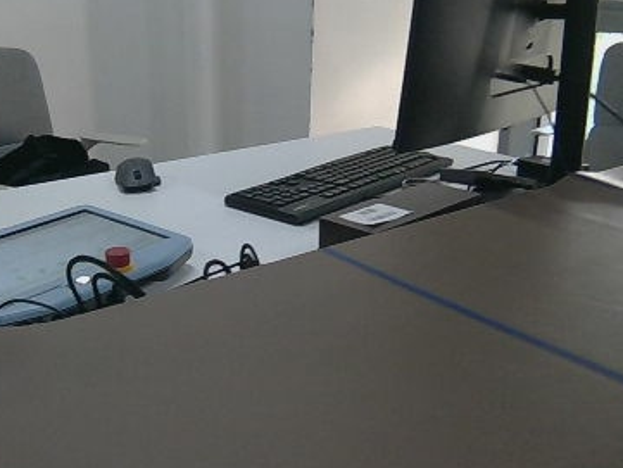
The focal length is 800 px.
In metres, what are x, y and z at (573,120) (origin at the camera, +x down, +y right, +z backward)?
(-0.147, 0.336, -1.081)

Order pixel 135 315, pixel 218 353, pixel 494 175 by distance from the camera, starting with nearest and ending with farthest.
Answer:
pixel 218 353
pixel 135 315
pixel 494 175

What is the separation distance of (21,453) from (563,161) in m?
0.858

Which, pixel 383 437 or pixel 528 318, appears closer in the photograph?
pixel 383 437

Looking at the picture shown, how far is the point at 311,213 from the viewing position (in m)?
1.096

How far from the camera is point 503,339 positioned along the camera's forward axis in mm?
589

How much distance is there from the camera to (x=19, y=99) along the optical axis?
191.5 cm

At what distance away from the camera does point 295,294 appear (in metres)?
0.646

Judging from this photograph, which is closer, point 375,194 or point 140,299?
point 140,299

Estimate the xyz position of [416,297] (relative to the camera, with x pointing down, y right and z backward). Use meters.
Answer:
(0.051, 0.083, -0.649)

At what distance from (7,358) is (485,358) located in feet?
1.068

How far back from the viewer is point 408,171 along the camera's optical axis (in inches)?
50.75

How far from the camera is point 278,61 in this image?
2283 mm

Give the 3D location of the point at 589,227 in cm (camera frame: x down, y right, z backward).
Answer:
(-0.7, 27.3, -82.8)

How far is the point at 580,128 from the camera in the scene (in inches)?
42.73

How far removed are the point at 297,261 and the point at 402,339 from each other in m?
0.158

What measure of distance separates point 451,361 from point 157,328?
207 millimetres

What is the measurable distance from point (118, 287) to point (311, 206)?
46.3cm

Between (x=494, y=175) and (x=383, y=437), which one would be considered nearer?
(x=383, y=437)

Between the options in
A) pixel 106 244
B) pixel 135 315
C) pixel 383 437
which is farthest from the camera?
pixel 106 244

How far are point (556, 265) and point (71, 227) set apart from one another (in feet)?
1.859

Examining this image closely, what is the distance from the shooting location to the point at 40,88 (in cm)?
198.3

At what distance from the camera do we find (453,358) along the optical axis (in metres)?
0.560
